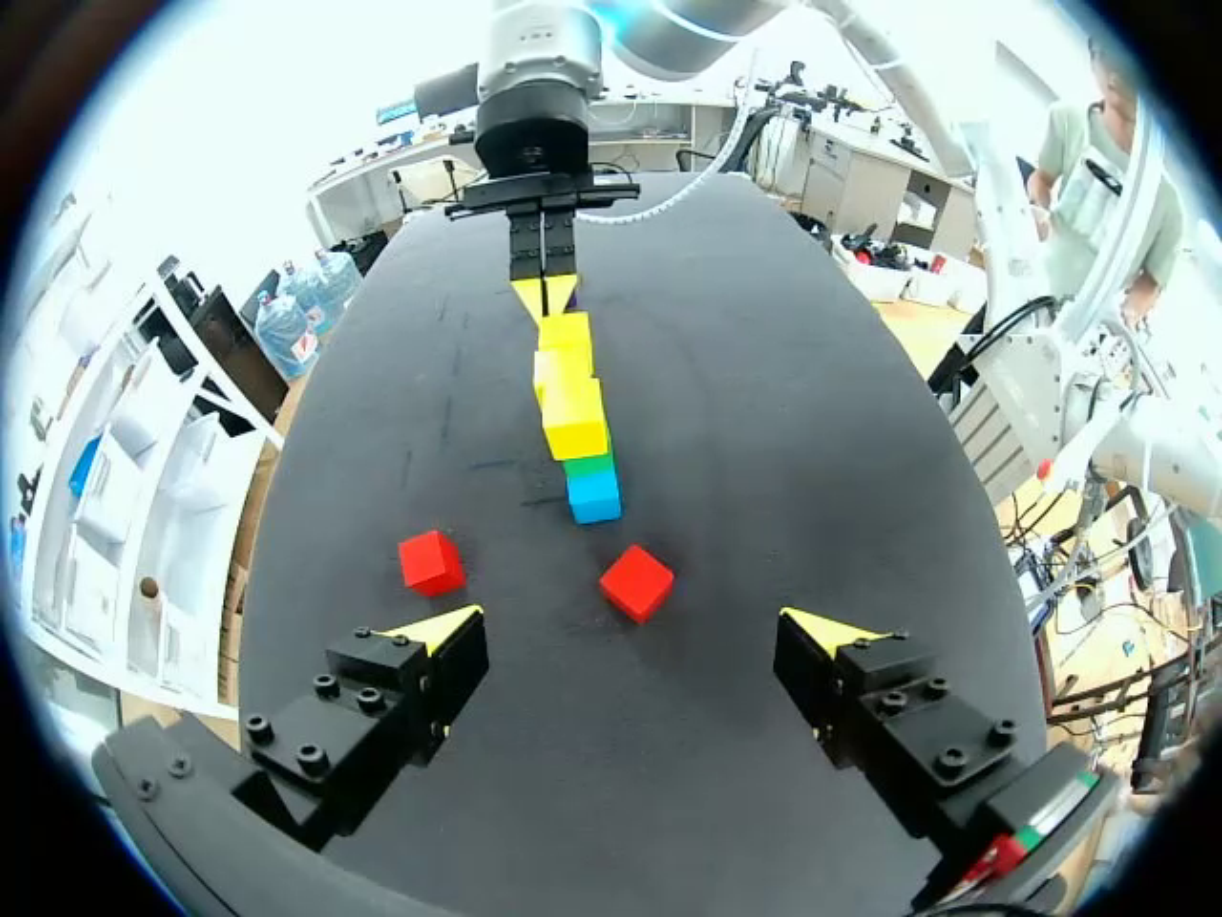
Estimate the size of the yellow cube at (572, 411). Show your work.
Actual size ~ 4.3 cm
Edges: (567, 378), (579, 458)
Size in the image = sqrt((579 - 567)**2 + (458 - 378)**2) = 81 px
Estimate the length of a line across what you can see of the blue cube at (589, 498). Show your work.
Actual size ~ 3.0 cm
Edges: (569, 501), (618, 494)
Size in the image = sqrt((618 - 569)**2 + (501 - 494)**2) = 49 px
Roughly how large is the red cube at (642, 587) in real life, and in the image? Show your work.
Actual size ~ 3.4 cm
Edges: (614, 564), (661, 603)
Size in the image = sqrt((661 - 614)**2 + (603 - 564)**2) = 61 px
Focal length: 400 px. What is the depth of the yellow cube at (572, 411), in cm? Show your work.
Distance from the camera = focal length * actual size / size in the image = 400 * 4.3 / 81 = 21.2 cm
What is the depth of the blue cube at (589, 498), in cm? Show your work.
Distance from the camera = focal length * actual size / size in the image = 400 * 3.0 / 49 = 24.5 cm
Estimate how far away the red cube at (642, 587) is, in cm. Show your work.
Distance from the camera = focal length * actual size / size in the image = 400 * 3.4 / 61 = 22.3 cm
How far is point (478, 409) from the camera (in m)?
0.322
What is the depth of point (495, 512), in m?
0.271
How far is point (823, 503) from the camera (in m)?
0.266
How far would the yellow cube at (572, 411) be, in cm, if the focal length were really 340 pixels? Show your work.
Distance from the camera = focal length * actual size / size in the image = 340 * 4.3 / 81 = 18.0 cm
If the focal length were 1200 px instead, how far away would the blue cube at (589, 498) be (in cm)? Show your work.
Distance from the camera = focal length * actual size / size in the image = 1200 * 3.0 / 49 = 73.5 cm
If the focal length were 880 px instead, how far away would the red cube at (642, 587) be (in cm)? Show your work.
Distance from the camera = focal length * actual size / size in the image = 880 * 3.4 / 61 = 49.0 cm
